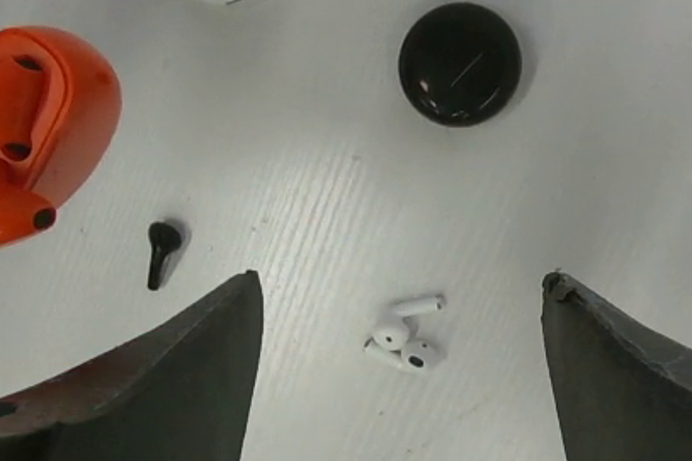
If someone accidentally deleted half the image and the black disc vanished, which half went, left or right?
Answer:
Right.
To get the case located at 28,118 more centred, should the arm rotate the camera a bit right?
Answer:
No.
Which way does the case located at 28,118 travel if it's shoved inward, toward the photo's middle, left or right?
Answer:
Right.
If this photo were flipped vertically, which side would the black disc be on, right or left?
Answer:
Right.
